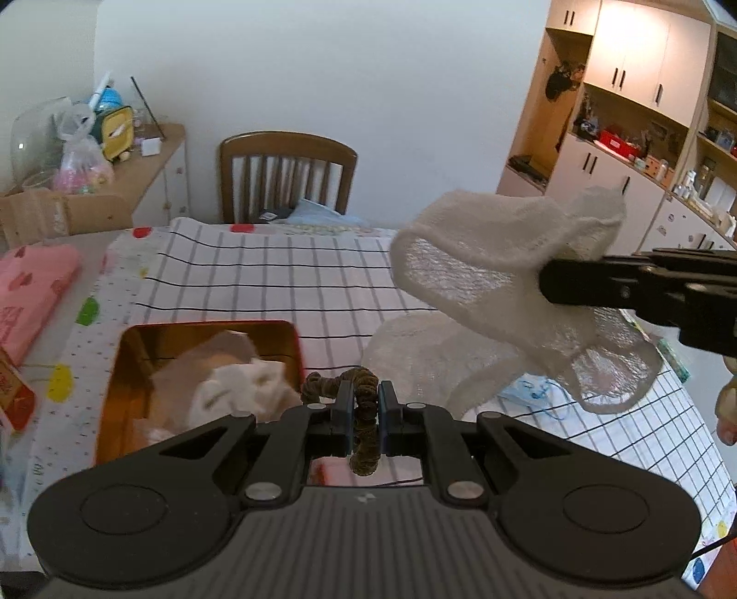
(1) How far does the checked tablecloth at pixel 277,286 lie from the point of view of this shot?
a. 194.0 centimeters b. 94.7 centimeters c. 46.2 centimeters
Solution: c.
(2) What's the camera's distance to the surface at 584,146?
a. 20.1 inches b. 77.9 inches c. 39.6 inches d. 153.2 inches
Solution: b.
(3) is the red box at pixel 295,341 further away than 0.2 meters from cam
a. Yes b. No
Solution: a.
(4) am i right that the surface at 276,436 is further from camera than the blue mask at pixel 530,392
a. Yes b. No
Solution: b.
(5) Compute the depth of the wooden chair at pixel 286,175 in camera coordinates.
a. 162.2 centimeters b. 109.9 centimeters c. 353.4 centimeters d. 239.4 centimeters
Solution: b.
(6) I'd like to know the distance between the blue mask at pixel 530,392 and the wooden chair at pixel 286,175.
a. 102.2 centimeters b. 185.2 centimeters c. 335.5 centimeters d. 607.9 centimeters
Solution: a.
